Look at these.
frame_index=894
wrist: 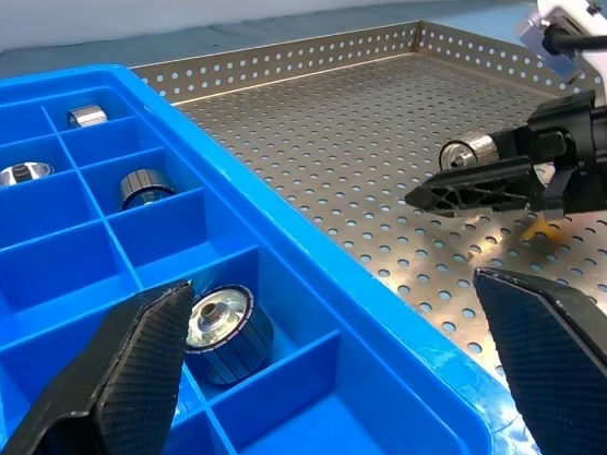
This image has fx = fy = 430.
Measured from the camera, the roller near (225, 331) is 159mm away.
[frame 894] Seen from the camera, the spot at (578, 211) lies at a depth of 237mm.
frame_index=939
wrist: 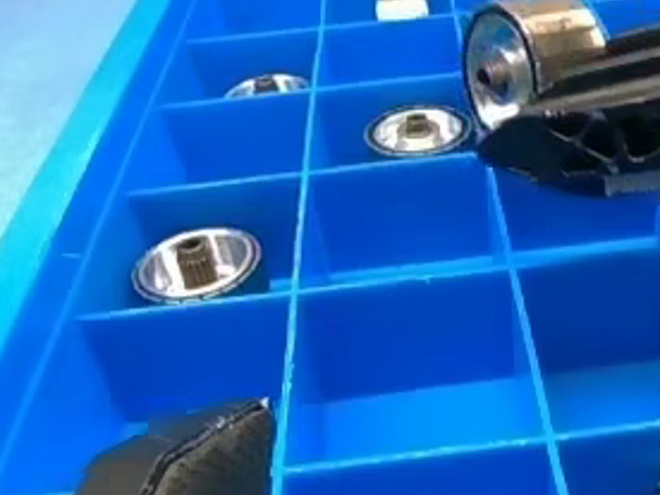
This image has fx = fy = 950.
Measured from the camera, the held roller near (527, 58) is 231mm away.
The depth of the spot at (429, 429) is 223mm.
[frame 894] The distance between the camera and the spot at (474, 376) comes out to 116mm.
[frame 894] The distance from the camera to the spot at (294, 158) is 341mm.
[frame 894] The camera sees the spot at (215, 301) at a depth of 173mm.
